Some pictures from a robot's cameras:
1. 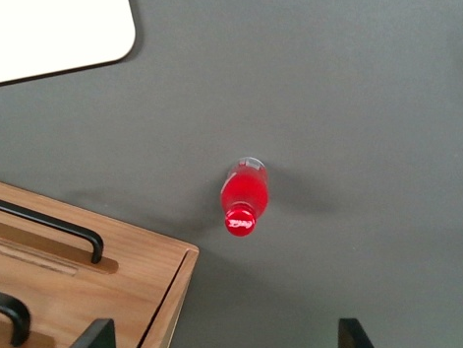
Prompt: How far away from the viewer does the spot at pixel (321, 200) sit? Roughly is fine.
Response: 20 inches

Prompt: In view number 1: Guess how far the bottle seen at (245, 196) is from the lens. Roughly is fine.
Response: 15 inches

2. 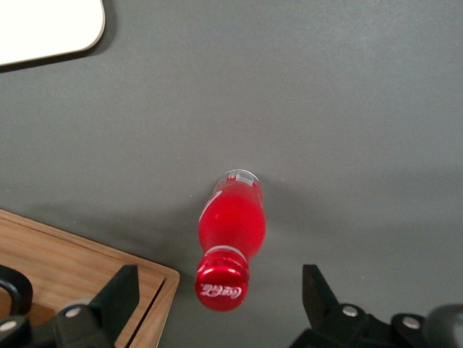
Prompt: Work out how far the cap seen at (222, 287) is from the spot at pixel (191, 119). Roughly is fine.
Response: 8 inches

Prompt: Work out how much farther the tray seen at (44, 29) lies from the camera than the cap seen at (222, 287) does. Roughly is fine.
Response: 6 inches

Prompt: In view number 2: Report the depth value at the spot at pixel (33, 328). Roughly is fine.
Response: 4 inches

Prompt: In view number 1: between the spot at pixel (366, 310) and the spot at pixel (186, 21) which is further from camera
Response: the spot at pixel (366, 310)

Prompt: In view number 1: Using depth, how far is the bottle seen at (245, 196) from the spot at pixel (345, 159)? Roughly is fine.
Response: 8 inches

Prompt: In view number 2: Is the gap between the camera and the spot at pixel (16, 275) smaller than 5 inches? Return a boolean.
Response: false

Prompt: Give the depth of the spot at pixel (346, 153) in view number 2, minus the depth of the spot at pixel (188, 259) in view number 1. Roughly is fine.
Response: -7 inches

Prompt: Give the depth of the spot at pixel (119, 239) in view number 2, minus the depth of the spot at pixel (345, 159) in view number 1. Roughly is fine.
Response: -6 inches

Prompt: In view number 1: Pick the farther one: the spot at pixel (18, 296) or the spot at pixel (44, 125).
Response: the spot at pixel (44, 125)

